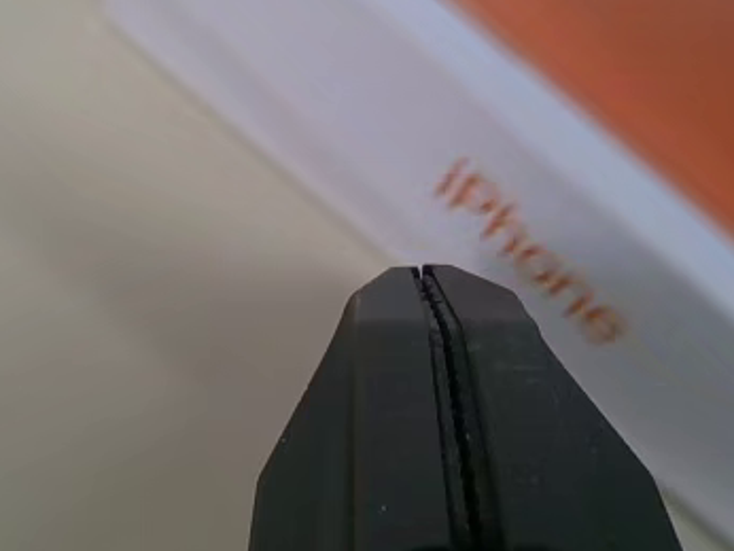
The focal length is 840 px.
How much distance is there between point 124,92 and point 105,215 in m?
0.030

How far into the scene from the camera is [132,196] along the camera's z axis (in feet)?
0.428

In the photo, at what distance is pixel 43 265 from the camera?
0.118m

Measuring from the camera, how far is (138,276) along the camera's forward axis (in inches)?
4.76

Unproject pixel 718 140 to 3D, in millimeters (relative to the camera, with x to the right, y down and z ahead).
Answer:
(43, -17, 104)

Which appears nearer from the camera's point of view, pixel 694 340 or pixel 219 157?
pixel 694 340

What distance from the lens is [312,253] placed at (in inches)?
5.24

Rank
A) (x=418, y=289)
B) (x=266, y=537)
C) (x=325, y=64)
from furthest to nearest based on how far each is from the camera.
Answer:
(x=325, y=64) → (x=418, y=289) → (x=266, y=537)

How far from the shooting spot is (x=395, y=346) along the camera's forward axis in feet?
0.244

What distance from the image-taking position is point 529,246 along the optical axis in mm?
110

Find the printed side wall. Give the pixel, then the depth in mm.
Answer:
(514,268), 115 mm

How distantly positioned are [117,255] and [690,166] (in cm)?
7.9

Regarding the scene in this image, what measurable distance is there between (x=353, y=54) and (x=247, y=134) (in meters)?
0.034

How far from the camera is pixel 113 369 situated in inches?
4.32

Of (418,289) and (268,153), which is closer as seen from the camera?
(418,289)

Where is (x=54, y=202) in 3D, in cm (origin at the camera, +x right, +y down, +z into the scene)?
(-4.8, -1.1, 12.5)

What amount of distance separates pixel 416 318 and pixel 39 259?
6.4 centimetres

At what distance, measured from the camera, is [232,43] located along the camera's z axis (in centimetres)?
13.2
